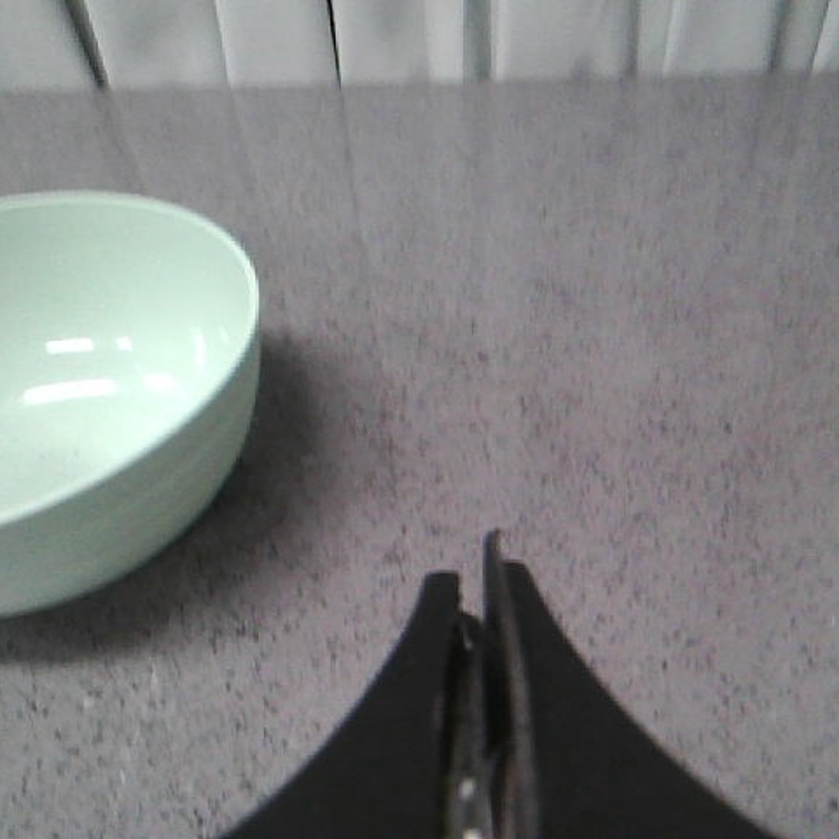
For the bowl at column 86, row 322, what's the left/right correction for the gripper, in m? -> 0.181m left, approximately.
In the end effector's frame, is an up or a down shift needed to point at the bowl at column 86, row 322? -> The gripper should go down.
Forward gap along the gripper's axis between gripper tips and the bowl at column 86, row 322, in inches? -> Roughly 11.5in ahead of the tips.
